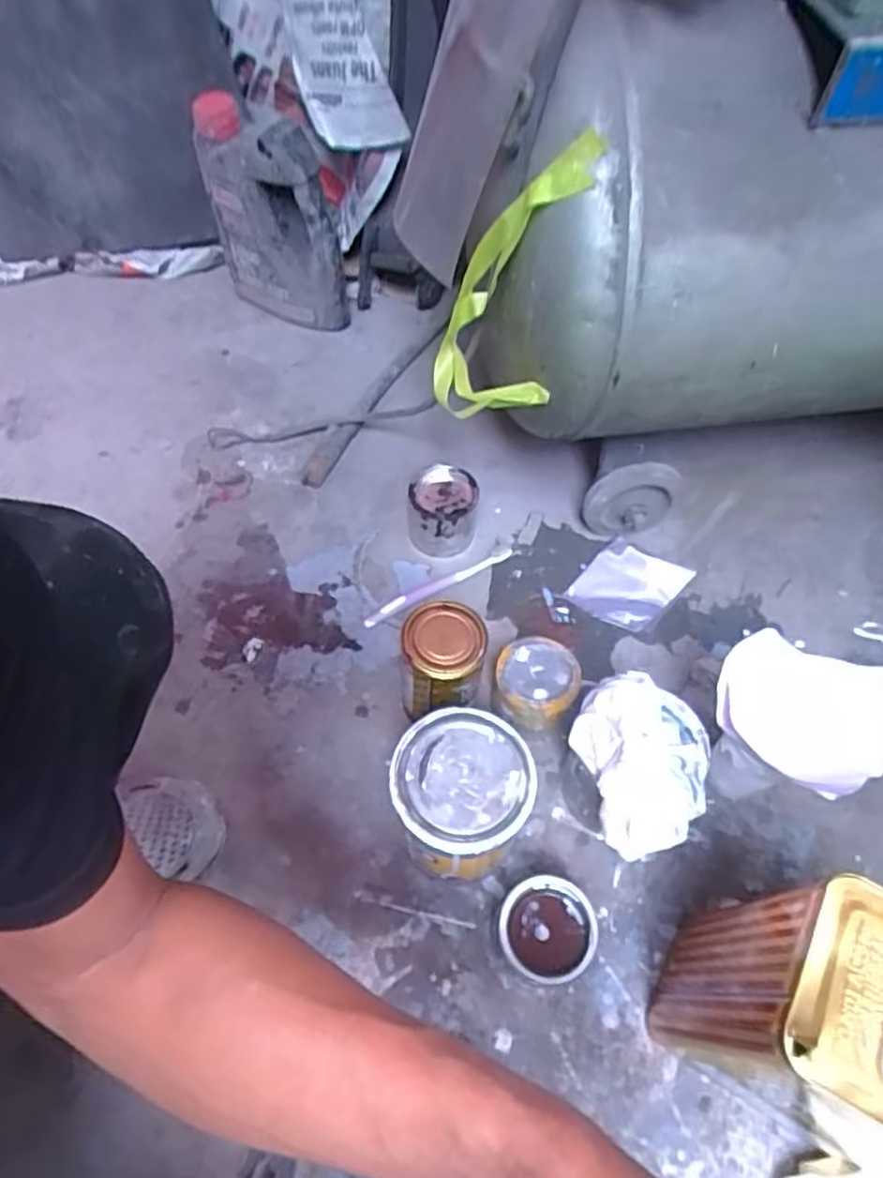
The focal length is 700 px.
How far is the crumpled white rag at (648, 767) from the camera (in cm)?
54.5
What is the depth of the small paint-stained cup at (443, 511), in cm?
77.2
